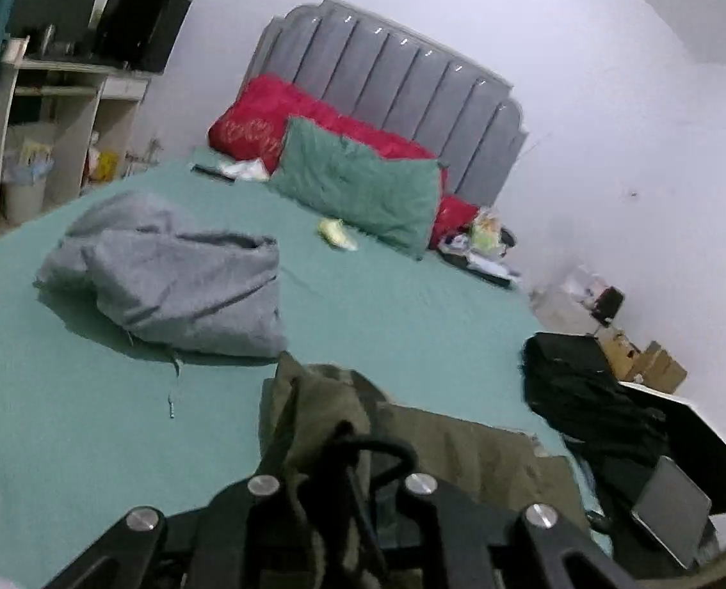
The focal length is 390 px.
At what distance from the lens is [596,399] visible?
2.493 feet

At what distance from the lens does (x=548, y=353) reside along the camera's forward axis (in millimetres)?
916

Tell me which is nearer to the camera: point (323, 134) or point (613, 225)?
point (323, 134)

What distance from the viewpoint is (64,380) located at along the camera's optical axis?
34.3 centimetres

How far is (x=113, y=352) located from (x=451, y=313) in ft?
2.744

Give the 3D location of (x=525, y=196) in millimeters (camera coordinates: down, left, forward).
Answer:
(-562, -936, 2093)

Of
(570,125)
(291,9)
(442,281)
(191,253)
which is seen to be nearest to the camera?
(191,253)

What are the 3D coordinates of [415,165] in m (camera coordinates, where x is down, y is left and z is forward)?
(-0.455, -0.190, 1.345)

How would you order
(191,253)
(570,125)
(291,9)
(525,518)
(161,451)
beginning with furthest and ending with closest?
(570,125), (291,9), (191,253), (161,451), (525,518)

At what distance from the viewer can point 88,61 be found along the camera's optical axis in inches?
43.74

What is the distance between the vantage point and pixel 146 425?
36.1 cm

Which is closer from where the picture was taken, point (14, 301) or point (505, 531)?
point (505, 531)

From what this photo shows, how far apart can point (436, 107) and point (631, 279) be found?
1856 mm

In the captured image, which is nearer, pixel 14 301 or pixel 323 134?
pixel 14 301

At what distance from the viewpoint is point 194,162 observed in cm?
121.2

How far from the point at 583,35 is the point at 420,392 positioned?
2.240 meters

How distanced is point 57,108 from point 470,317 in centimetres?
184.8

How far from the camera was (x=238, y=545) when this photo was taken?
0.059 m

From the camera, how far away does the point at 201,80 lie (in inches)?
64.49

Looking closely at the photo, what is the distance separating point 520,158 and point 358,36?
106.8 centimetres

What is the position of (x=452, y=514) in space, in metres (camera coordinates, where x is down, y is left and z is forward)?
(0.043, -0.019, 0.069)

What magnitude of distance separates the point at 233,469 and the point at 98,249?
0.289 m

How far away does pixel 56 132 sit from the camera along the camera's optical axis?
1.248 metres
